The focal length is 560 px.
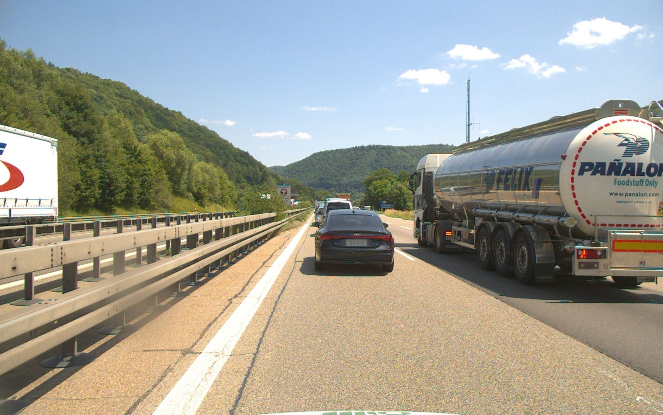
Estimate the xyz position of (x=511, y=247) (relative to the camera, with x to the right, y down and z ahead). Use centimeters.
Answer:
(391, 93, 1248)

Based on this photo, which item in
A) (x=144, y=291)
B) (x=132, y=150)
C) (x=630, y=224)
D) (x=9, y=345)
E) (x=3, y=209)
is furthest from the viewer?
(x=132, y=150)

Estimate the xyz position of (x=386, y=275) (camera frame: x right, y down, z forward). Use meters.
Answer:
(1.08, 1.51, 12.29)

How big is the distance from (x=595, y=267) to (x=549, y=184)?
247 centimetres

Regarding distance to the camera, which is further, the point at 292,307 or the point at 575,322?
the point at 292,307

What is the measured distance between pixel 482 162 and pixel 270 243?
10019 mm

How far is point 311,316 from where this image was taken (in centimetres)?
778

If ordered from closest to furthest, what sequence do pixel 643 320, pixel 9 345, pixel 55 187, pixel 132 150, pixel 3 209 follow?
1. pixel 9 345
2. pixel 643 320
3. pixel 3 209
4. pixel 55 187
5. pixel 132 150

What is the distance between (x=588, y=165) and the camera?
9603 mm

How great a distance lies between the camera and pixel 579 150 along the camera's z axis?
9638mm

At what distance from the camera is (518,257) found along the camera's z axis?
39.0ft

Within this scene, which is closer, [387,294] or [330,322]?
[330,322]

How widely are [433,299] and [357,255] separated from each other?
3.00 m

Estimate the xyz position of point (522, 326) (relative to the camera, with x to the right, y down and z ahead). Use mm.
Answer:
(2409, 1510, 7248)

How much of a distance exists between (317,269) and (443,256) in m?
6.67

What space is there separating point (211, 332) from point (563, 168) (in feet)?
22.4

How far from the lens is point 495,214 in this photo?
14.2m

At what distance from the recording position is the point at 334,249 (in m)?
12.0

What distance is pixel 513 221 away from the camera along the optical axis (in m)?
12.3

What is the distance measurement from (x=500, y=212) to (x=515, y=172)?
1432 mm

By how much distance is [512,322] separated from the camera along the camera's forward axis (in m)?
7.50

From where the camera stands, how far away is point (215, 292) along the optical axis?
9595mm

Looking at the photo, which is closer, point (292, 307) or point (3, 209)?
point (292, 307)
